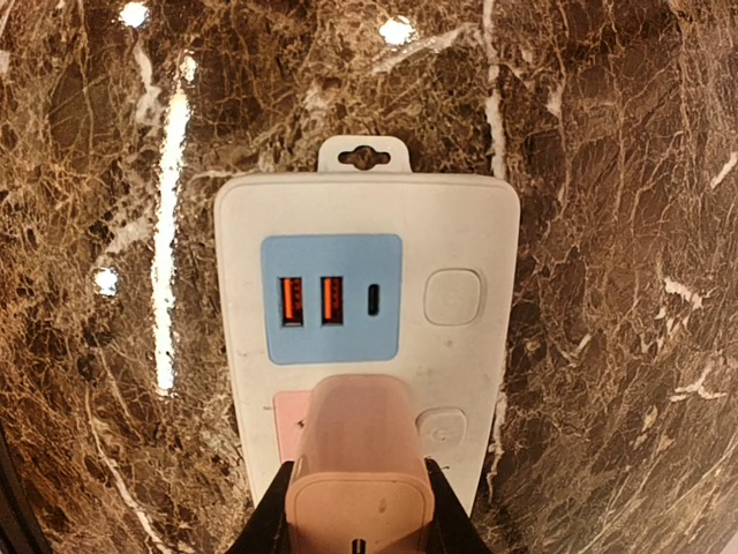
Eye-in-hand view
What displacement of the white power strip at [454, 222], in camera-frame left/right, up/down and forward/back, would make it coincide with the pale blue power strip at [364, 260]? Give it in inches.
Left by 0.9 inches; down by 0.4 inches; forward by 0.0 inches.

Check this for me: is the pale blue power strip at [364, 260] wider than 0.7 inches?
Yes.

